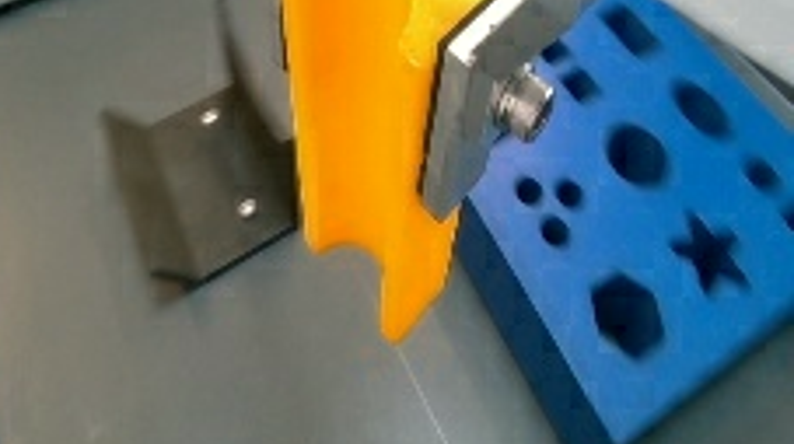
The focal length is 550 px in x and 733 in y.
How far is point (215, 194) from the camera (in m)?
0.407
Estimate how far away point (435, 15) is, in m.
0.115
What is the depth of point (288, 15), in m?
0.137
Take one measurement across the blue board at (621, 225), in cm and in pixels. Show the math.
Actual span ≈ 23.2 cm
Edges: (504, 338), (754, 99)
Apparent span = √((754 - 504)² + (338 - 99)²) = 346 px
